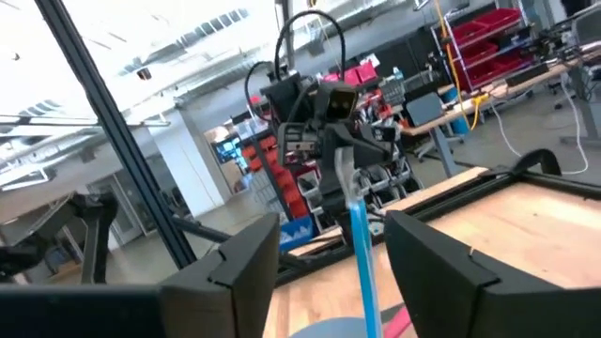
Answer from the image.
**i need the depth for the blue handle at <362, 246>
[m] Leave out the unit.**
0.11

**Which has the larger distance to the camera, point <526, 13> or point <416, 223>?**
point <526, 13>

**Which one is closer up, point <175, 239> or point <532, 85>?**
point <175, 239>

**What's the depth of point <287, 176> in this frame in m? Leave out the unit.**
2.75

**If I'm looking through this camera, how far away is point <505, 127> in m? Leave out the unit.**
3.81

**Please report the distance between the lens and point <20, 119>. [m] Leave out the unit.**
3.72

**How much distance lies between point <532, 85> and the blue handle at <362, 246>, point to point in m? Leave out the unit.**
2.60

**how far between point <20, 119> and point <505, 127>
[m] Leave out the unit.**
6.05

